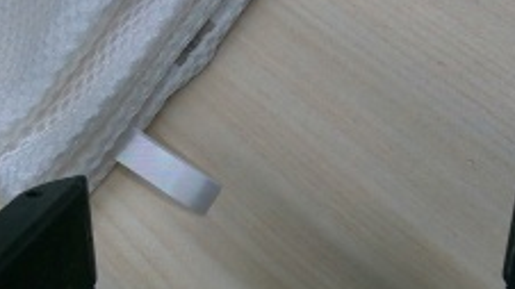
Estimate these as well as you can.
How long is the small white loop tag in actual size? close to 3.2 centimetres
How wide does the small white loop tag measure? I'd say 1.1 centimetres.
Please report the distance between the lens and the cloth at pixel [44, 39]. I'd say 15.2 centimetres.
